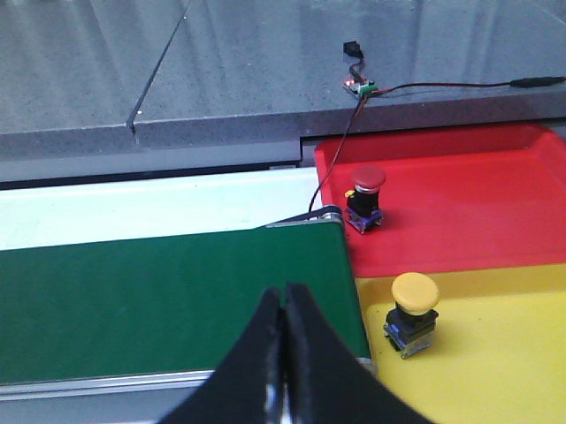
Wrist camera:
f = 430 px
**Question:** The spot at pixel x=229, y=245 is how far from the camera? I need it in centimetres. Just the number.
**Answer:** 41.9

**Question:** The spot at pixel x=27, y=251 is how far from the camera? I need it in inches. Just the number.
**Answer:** 17.1

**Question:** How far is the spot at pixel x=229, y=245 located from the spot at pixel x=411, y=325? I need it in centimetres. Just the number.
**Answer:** 18.0

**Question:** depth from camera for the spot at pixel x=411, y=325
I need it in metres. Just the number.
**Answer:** 0.367

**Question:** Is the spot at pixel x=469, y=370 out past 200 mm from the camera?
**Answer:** Yes.

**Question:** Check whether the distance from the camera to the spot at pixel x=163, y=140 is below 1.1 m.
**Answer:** Yes.

